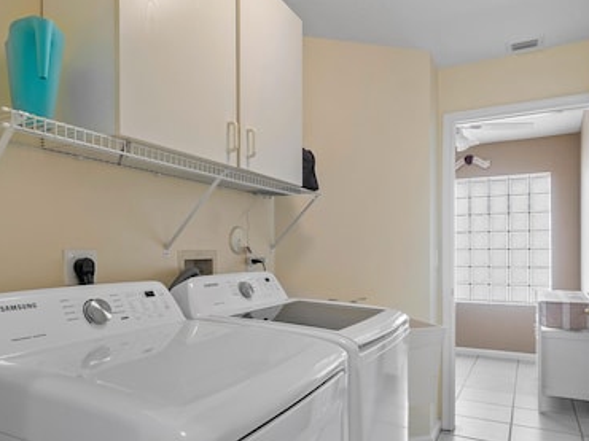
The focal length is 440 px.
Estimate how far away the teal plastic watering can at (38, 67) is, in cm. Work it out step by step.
Edges: (39, 16), (25, 113)
Real size ≈ 22.6 cm
Size in the image = √((39 − 25)² + (113 − 16)²) = 98 px
Distance = focal length × real size ÷ size in the image = 440 × 22.6 ÷ 98 = 101.5 cm
